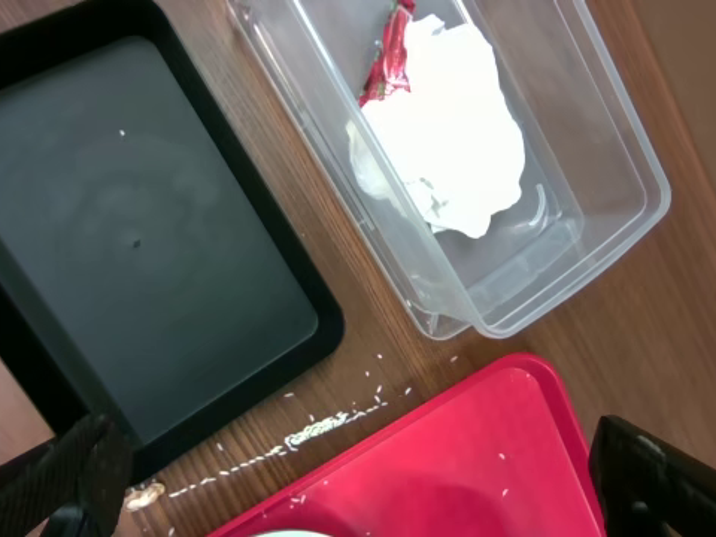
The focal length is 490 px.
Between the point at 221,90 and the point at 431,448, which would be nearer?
the point at 221,90

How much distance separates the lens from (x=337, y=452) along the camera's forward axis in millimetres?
374

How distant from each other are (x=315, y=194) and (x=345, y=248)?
1.85 inches

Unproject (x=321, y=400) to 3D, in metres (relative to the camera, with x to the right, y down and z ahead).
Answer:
(-0.028, 0.101, 0.371)

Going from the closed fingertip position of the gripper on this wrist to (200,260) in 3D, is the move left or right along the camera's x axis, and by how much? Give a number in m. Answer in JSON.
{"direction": "left", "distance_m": 0.111}

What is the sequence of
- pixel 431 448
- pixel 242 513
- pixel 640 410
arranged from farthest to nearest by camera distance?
pixel 640 410 → pixel 431 448 → pixel 242 513

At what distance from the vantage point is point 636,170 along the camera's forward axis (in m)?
0.350

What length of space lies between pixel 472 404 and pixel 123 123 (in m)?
0.343

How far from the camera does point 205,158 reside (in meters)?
0.346

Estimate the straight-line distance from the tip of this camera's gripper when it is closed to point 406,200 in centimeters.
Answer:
21.1

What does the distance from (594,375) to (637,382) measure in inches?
2.09

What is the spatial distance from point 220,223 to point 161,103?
0.092 metres

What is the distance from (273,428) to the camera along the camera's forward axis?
360mm

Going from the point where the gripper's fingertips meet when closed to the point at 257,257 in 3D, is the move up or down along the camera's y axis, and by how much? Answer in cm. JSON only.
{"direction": "up", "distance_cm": 4.2}

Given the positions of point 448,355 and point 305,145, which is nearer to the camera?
point 305,145

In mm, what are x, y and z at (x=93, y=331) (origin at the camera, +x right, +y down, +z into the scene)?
(-178, 43, 324)

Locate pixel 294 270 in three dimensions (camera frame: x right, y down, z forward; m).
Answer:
(-0.047, 0.002, 0.362)

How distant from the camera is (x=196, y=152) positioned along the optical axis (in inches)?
13.58

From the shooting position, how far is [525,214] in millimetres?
422

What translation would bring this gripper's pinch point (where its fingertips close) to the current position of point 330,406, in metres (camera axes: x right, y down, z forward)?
(-0.021, 0.072, 0.277)

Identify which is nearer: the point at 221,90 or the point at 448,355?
the point at 221,90

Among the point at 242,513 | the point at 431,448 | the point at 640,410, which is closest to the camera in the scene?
the point at 242,513

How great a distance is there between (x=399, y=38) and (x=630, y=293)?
320 millimetres

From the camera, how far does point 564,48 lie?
1.163 ft

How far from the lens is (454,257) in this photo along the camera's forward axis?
0.400 m

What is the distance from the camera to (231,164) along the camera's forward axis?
1.150ft

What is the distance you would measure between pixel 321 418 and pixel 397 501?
94mm
